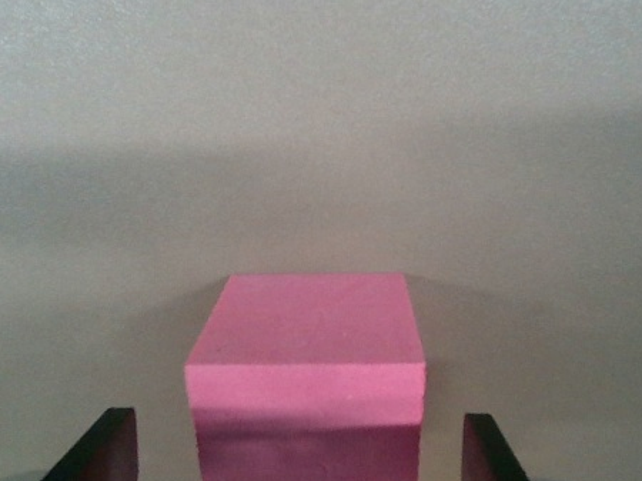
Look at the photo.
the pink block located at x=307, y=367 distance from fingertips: 4 cm
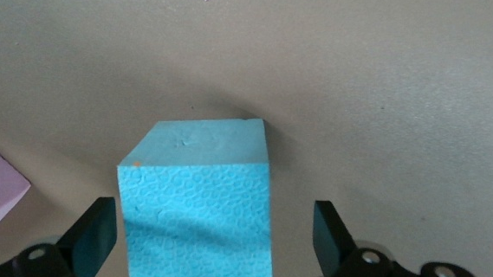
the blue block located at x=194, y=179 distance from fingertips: 5 cm
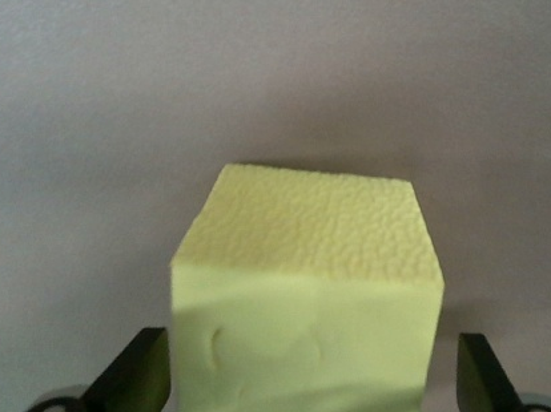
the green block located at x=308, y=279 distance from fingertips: 7 cm
